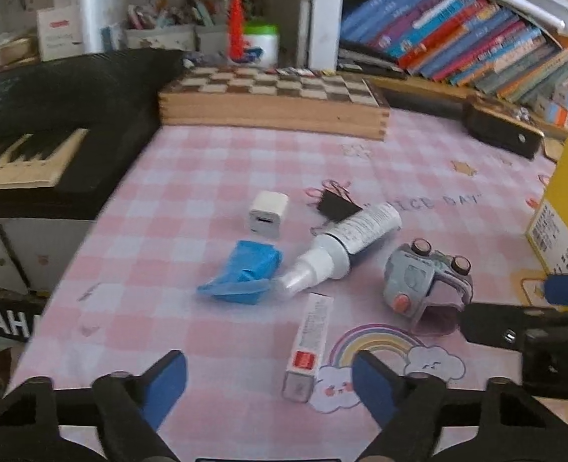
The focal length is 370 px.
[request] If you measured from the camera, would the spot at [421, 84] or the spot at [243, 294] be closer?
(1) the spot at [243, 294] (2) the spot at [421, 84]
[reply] (1) the spot at [243, 294]
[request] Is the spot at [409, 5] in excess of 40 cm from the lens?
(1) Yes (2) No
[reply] (1) Yes
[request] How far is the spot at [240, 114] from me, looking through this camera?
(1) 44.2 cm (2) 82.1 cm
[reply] (1) 44.2 cm
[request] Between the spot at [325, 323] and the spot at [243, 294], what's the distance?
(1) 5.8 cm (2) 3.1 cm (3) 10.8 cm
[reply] (1) 5.8 cm
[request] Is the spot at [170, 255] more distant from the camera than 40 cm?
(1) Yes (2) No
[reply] (2) No
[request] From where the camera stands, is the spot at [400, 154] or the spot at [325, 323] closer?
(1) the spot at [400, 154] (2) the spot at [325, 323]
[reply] (2) the spot at [325, 323]
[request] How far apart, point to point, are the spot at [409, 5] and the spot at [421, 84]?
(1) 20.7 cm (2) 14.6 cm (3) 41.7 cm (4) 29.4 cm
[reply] (2) 14.6 cm
